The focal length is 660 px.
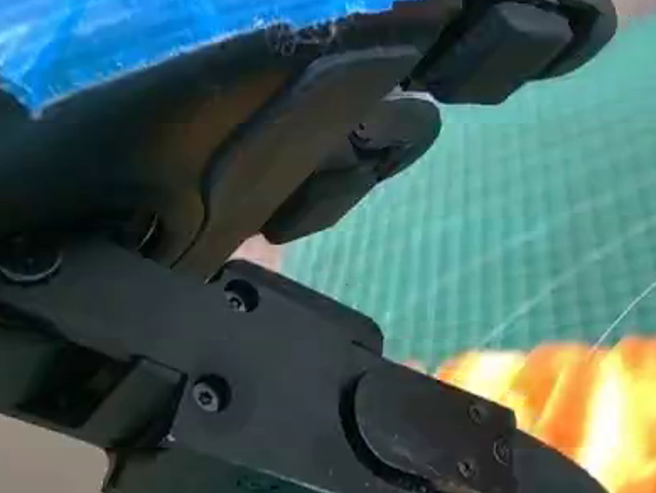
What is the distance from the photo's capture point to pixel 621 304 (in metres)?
0.232

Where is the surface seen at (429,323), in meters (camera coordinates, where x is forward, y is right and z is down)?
(0.272, 0.042, 0.032)

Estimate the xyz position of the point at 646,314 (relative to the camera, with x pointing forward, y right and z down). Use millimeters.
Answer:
(224, 113, 24)

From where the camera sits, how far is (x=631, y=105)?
0.306 meters

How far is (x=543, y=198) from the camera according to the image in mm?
292

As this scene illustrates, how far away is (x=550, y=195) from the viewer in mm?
291

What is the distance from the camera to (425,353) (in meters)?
0.262

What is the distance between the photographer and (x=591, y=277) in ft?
0.813

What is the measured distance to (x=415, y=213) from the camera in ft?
1.082

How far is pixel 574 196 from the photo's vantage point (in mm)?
283

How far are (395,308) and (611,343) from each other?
9.7cm
